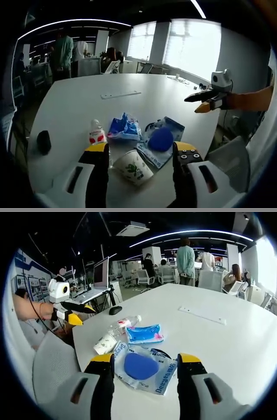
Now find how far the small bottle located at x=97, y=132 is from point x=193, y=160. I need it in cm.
Looks like 24.7 centimetres.
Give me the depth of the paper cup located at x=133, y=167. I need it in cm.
About 16.4 centimetres.
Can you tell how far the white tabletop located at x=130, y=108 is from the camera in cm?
I'd say 47.3 centimetres.
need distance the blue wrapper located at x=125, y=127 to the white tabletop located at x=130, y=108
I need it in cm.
That's roughly 20.0 centimetres.
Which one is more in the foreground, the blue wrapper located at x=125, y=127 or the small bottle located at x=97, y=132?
The small bottle, I think.
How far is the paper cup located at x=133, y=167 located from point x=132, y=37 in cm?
My estimate is 495.4 centimetres.
